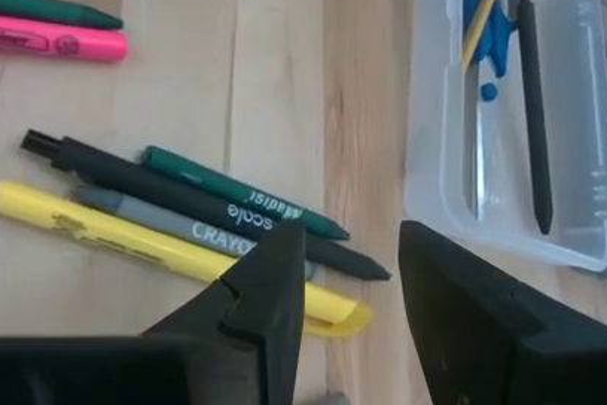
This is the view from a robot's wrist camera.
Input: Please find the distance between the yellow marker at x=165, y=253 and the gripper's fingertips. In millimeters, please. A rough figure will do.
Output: approx. 70 mm
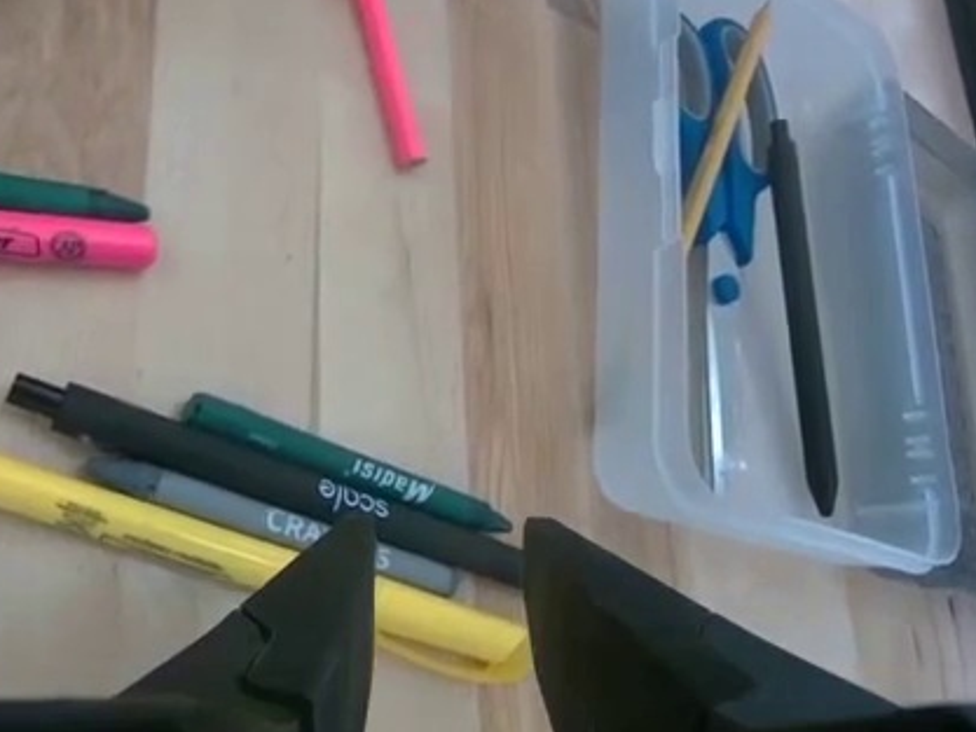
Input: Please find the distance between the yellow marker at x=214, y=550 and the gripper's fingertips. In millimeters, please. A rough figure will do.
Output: approx. 62 mm
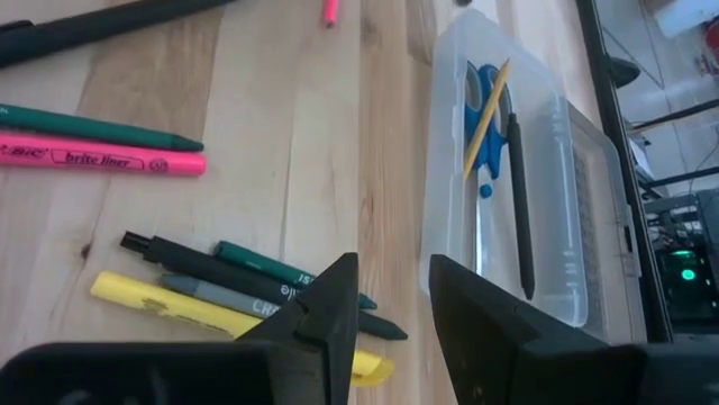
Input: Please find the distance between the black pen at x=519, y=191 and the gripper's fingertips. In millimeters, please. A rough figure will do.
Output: approx. 206 mm
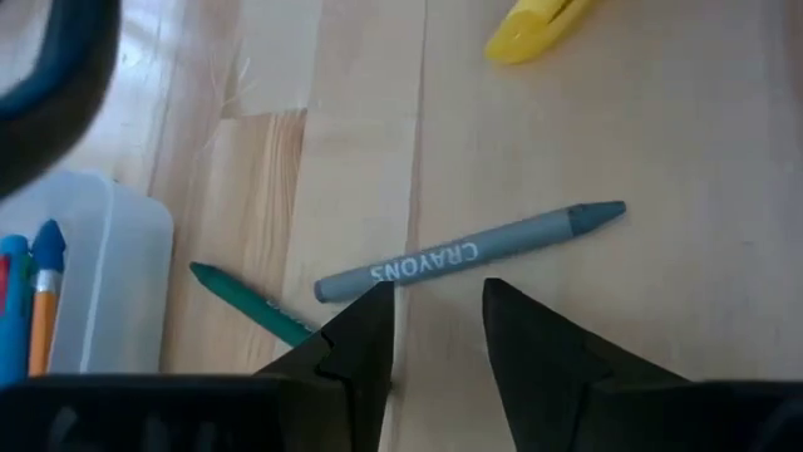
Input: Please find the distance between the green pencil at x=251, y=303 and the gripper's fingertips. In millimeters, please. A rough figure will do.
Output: approx. 63 mm
